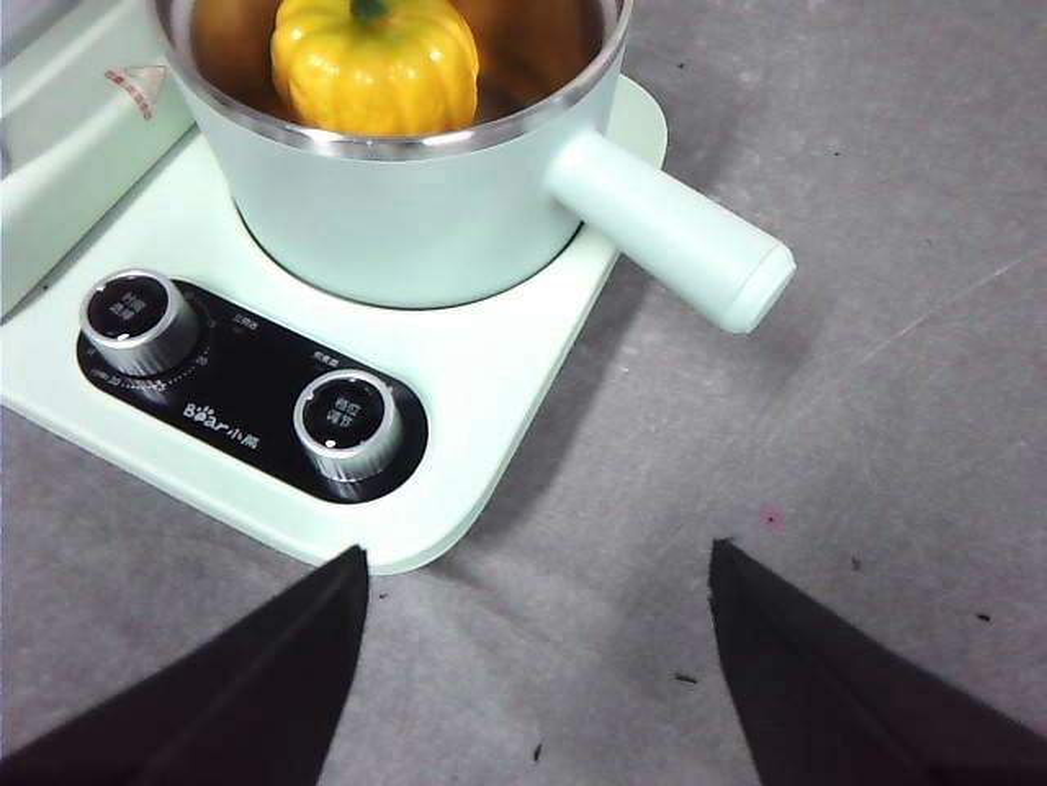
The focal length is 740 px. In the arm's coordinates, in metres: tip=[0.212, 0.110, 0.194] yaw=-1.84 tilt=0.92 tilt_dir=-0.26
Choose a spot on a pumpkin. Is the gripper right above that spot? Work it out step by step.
Pumpkin: pixel (377, 63)
Going straight down, the gripper lands at: (538, 718)
Offset right in the image ≈ -0.063 m
Offset up in the image ≈ 0.208 m
Image right, in the arm's axes = (cos(yaw), sin(yaw)) = (cos(-1.84), sin(-1.84)) = (-0.266, -0.964)
Image up, in the arm's axes = (-sin(yaw), cos(yaw)) = (0.964, -0.266)
Move = offset right × image right + offset up × image up = -0.063 × (-0.266, -0.964) + 0.208 × (0.964, -0.266) = (0.217, 0.005) m
Target = tip + move = (0.212, 0.110) + (0.217, 0.005) = (0.429, 0.115) m
Distance to move = √(0.217² + 0.005²) = 0.217 m
Lined up (within 0.02 m)? 0.217 ≥ 0.02, so no
